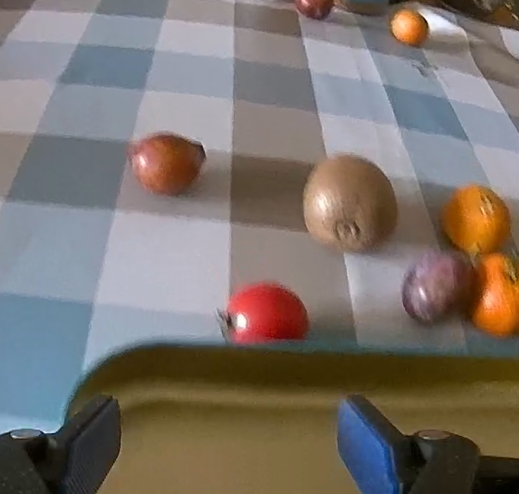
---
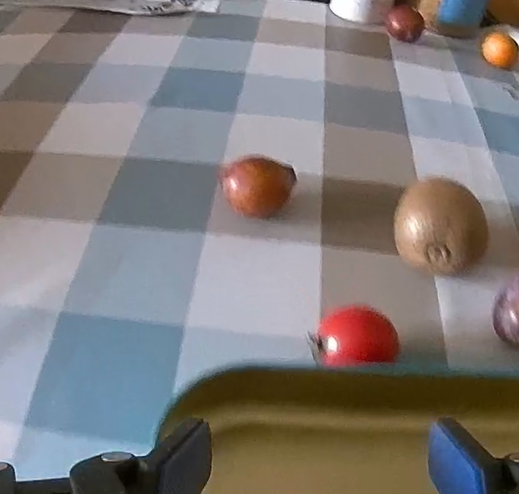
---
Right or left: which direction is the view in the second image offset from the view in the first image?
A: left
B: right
A
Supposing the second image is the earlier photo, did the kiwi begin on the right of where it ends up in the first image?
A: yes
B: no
A
